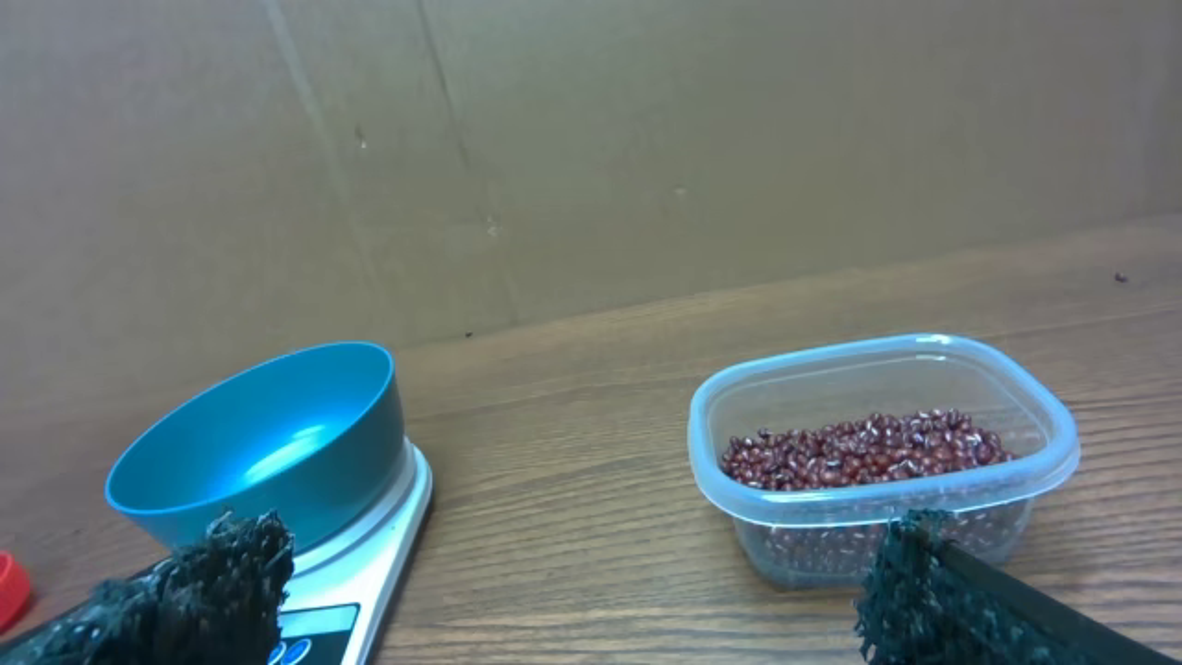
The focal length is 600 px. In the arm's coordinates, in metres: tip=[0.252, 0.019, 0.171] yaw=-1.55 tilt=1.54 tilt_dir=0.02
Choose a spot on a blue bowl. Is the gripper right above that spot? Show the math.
Blue bowl: pixel (281, 442)
Where the gripper would land: below the image
Gap right in the image ≈ -0.258 m
Gap up in the image ≈ 0.281 m
Image right, in the arm's axes = (cos(yaw), sin(yaw)) = (cos(-1.55), sin(-1.55)) = (0.021, -1.000)
Image up, in the arm's axes = (-sin(yaw), cos(yaw)) = (1.000, 0.021)
Move = gap right × image right + gap up × image up = -0.258 × (0.021, -1.000) + 0.281 × (1.000, 0.021) = (0.276, 0.264) m
Goal = tip + move = (0.252, 0.019) + (0.276, 0.264) = (0.528, 0.283) m
Length of the move = √(0.276² + 0.264²) = 0.382 m
Lined up (within 0.02 m)? 0.382 ≥ 0.02, so no
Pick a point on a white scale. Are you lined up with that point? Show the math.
White scale: pixel (351, 569)
Where the gripper would land: below the image
Gap right in the image ≈ -0.174 m
Gap up in the image ≈ 0.174 m
Image right, in the arm's axes = (cos(yaw), sin(yaw)) = (cos(-1.55), sin(-1.55)) = (0.021, -1.000)
Image up, in the arm's axes = (-sin(yaw), cos(yaw)) = (1.000, 0.021)
Move = gap right × image right + gap up × image up = -0.174 × (0.021, -1.000) + 0.174 × (1.000, 0.021) = (0.170, 0.178) m
Goal = tip + move = (0.252, 0.019) + (0.170, 0.178) = (0.422, 0.197) m
Length of the move = √(0.170² + 0.178²) = 0.246 m
Lined up (within 0.02 m)? 0.246 ≥ 0.02, so no
